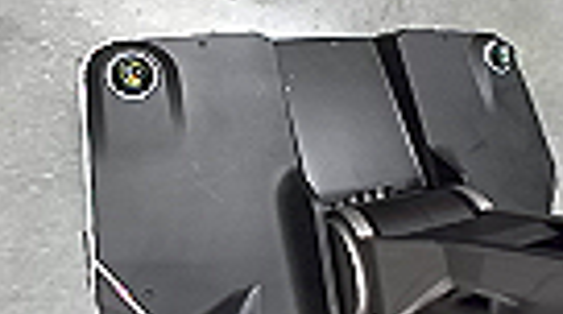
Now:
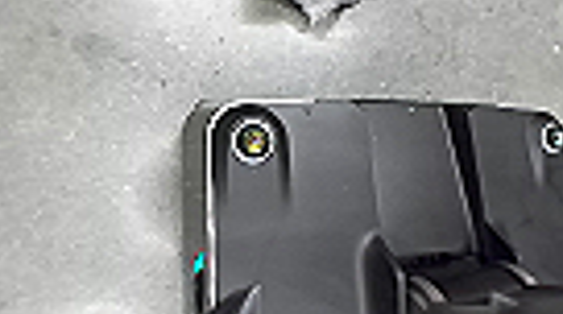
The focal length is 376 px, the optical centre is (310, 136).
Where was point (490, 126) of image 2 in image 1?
[423, 49]
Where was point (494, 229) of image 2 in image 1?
[438, 154]
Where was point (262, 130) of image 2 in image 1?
[144, 63]
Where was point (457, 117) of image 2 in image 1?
[386, 46]
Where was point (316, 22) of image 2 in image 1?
out of view
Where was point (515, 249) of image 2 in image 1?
[462, 171]
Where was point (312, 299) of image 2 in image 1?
[217, 244]
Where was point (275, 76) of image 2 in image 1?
hidden
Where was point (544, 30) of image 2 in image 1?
out of view
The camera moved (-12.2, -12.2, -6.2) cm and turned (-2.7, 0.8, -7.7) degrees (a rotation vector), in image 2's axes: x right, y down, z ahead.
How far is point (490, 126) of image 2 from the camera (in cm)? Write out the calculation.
Same point in image 1: (423, 49)
Lens distortion: small
With the camera's turn undone = (423, 49) rotated by (2.7, -0.8, 7.7) degrees = (430, 46)
Parallax in y = 46 - 126 = -80 px
Pixels from centre = 46 - 136 = -90 px
Depth = (focal length * move down - pixels from centre * move ahead) / parallax = (376 * (-12.2) - (-90) * (-6.2)) / (-80) = (-4587.2 - 558) / (-80) = -5145.2 / (-80) = 64.3 cm
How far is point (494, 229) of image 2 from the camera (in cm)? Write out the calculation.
Same point in image 1: (438, 154)
Lens distortion: small
With the camera's turn undone = (438, 154) rotated by (2.7, -0.8, 7.7) degrees = (430, 153)
Parallax in y = 153 - 229 = -76 px
Pixels from centre = 153 - 136 = 17 px
Depth = (focal length * move down - pixels from centre * move ahead) / parallax = (376 * (-12.2) - 17 * (-6.2)) / (-76) = (-4587.2 - (-105.4)) / (-76) = -4481.8 / (-76) = 59.0 cm
